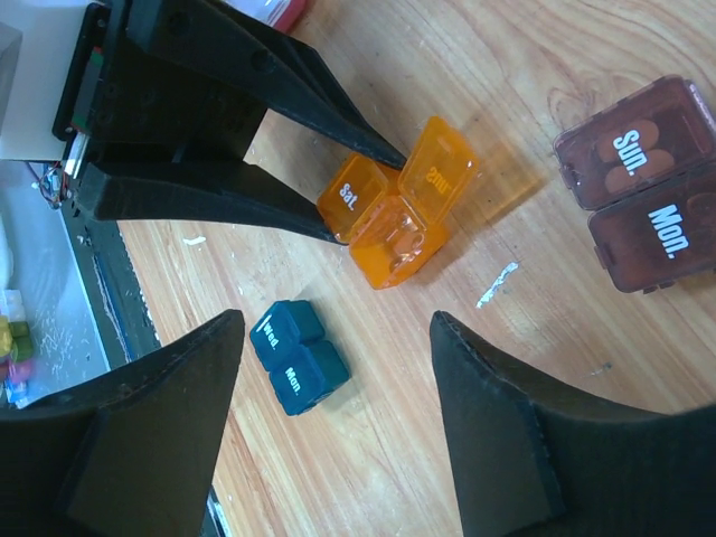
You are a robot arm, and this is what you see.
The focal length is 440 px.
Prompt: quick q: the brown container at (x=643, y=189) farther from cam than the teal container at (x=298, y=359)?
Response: No.

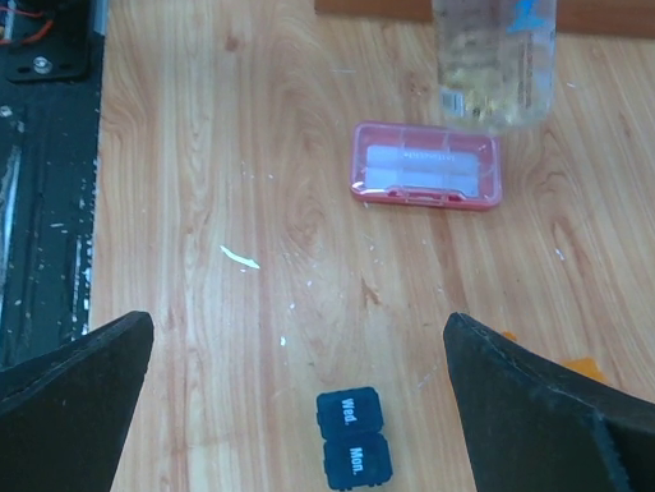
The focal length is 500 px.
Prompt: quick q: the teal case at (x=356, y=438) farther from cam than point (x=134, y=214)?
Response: No.

